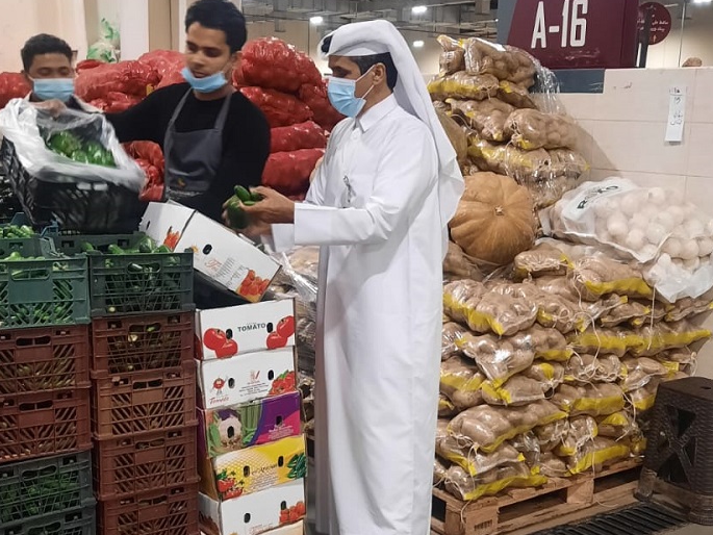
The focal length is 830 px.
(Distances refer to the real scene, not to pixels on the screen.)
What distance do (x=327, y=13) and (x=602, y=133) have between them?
1640 cm

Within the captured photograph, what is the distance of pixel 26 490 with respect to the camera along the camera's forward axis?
6.95 feet

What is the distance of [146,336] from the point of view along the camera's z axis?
7.33 ft

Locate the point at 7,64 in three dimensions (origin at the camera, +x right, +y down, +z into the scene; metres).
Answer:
(-2.50, -1.46, 6.04)

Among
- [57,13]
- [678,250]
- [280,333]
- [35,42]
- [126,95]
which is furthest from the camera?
[57,13]

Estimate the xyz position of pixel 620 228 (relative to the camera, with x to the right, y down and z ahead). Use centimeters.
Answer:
(113, -17, 354)

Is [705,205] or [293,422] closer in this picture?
[293,422]

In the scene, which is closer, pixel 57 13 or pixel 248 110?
pixel 248 110

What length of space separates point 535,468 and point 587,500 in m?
0.36

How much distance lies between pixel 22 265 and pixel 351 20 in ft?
61.3

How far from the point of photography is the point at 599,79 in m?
4.15

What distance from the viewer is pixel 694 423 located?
336 centimetres

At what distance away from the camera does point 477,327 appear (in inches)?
125

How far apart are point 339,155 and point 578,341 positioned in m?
1.30

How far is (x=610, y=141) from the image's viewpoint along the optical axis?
4.11 m

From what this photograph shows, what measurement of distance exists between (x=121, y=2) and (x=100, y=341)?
4.40 meters

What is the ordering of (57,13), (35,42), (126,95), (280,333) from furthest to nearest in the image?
(57,13)
(126,95)
(35,42)
(280,333)

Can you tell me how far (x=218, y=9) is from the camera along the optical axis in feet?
8.71

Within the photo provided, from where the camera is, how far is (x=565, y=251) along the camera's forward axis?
3.69 metres

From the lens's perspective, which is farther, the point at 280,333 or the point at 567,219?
the point at 567,219

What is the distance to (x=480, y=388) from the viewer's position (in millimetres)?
3102

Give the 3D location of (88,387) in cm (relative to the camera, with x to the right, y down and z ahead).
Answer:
(-69, 31, 216)

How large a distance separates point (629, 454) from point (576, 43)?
214 cm
